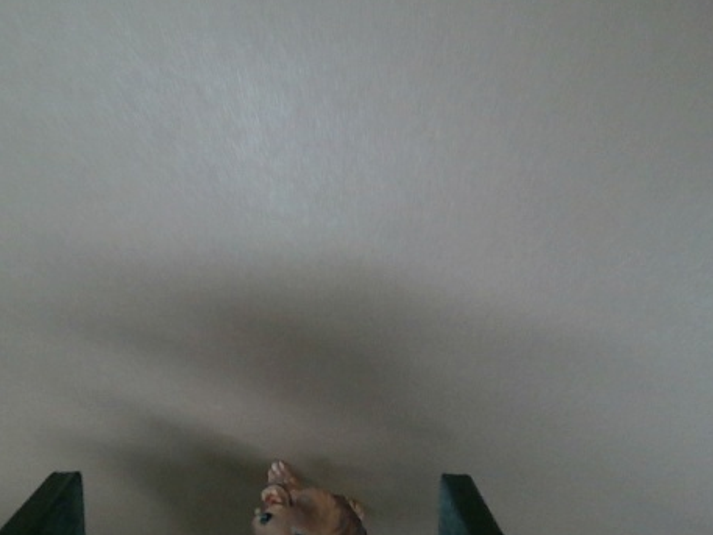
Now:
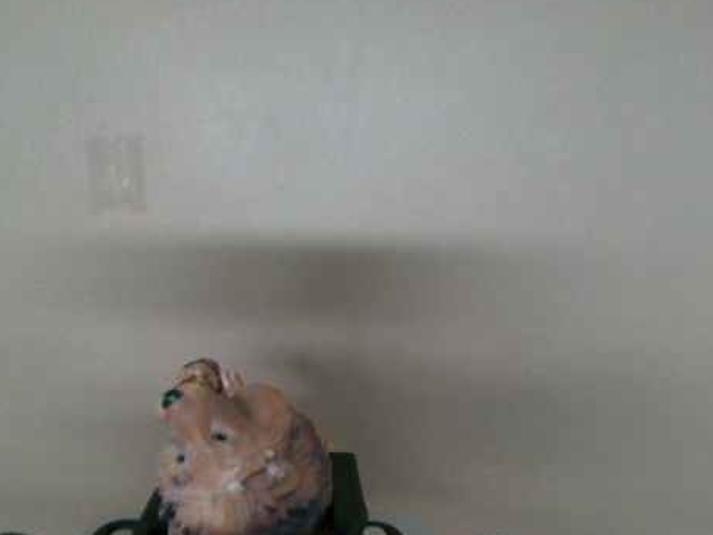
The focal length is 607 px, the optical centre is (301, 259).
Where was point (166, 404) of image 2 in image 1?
moved
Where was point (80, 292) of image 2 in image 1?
out of view
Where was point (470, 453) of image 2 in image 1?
out of view
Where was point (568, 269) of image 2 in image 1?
out of view
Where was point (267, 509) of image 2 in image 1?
moved
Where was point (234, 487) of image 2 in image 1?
moved
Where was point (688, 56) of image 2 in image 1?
out of view
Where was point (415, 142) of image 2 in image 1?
out of view
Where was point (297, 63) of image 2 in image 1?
out of view
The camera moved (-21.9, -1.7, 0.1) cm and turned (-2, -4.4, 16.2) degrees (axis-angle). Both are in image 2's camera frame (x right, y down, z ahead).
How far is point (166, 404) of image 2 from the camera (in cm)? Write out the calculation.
In image 1: it moved, so can't triangulate
Depth ~ 11.7 cm
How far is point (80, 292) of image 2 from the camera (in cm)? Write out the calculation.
In image 1: out of view, so can't triangulate
Depth ~ 23.8 cm
